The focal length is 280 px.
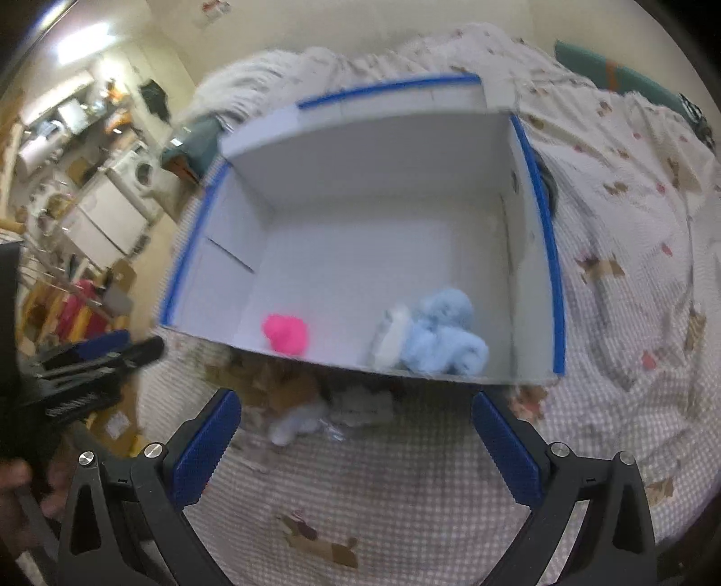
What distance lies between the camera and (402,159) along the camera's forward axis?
0.264m

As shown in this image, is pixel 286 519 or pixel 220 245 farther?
pixel 220 245

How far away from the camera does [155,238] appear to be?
193.0 centimetres

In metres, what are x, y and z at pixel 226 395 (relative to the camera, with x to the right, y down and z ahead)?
(-0.052, 0.032, 0.097)

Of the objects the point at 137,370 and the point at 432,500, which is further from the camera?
the point at 432,500

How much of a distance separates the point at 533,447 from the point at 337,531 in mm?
193

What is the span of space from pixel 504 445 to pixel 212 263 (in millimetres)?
322

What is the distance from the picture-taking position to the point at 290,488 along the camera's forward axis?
20.5 cm

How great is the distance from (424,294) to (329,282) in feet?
0.357

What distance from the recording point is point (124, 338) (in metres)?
0.184

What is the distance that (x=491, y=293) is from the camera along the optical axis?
0.252 meters

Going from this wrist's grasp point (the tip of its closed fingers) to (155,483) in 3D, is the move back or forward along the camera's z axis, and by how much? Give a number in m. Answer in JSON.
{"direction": "back", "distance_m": 0.082}

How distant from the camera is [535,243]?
168mm

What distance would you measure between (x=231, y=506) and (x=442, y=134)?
422 mm

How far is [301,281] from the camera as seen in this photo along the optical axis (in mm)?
330

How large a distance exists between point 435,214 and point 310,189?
165 mm

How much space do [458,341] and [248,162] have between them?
1.025 feet

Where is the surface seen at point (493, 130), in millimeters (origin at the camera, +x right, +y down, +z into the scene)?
(128, -172, 198)

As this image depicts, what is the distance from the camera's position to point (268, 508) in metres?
0.198

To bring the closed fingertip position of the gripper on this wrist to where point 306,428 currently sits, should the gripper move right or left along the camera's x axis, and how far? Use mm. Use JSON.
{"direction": "left", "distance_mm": 47}

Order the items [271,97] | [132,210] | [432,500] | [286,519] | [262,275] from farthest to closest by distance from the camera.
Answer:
[132,210] → [271,97] → [262,275] → [286,519] → [432,500]

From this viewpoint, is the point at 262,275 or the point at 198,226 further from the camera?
the point at 262,275

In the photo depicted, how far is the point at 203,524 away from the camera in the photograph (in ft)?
0.659

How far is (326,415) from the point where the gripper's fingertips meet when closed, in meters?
0.128

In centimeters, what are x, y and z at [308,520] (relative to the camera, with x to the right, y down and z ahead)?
(-4.3, 17.9, 18.6)

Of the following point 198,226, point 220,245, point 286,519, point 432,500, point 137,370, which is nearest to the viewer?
point 137,370

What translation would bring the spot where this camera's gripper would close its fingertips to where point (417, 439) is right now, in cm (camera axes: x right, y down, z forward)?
(4.8, 6.9, 8.1)
